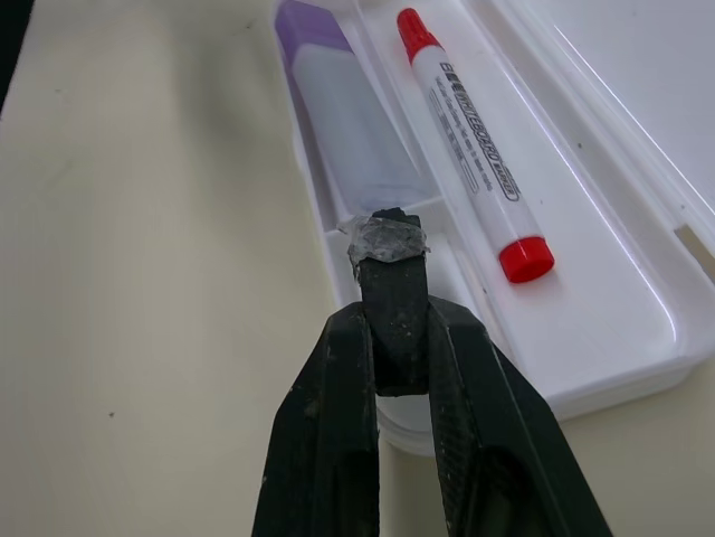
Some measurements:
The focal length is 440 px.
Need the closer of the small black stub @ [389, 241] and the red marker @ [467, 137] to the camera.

small black stub

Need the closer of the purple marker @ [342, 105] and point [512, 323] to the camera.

point [512, 323]

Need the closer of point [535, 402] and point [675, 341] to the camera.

point [535, 402]

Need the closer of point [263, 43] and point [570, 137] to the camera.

point [570, 137]

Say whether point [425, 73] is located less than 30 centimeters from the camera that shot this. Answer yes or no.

yes

